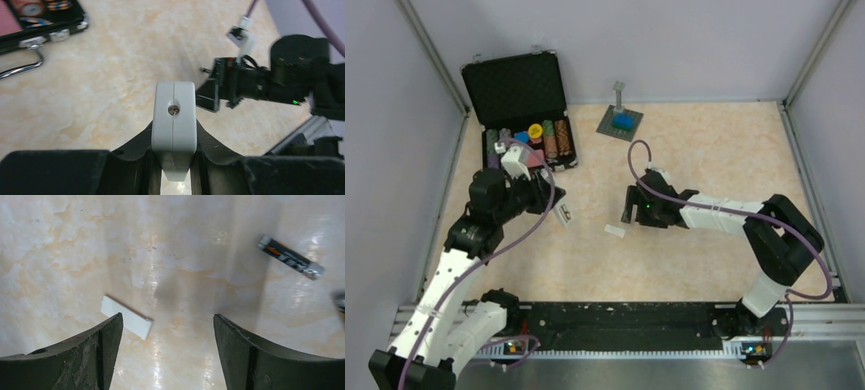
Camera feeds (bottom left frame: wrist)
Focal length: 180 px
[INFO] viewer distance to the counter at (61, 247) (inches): 7.6
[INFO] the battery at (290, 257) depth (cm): 11.0
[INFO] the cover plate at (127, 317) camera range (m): 0.190
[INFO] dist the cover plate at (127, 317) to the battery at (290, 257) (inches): 6.1
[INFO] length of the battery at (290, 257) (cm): 4.4
